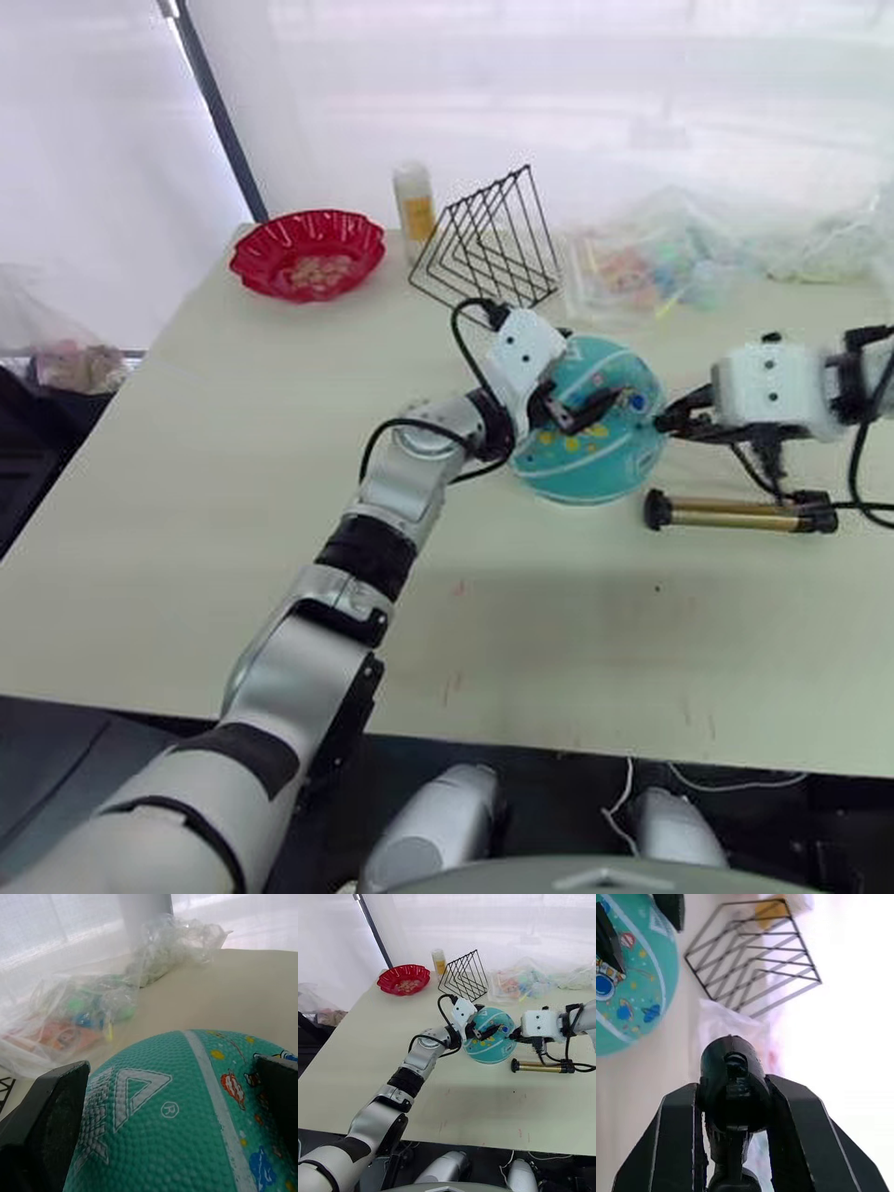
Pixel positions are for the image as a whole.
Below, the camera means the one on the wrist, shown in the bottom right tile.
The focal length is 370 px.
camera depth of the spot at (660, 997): 32.1 centimeters
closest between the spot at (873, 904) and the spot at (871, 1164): the spot at (871, 1164)
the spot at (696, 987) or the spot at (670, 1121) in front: the spot at (670, 1121)
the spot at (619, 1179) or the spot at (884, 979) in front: the spot at (619, 1179)
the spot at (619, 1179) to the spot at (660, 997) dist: 27.2 centimeters
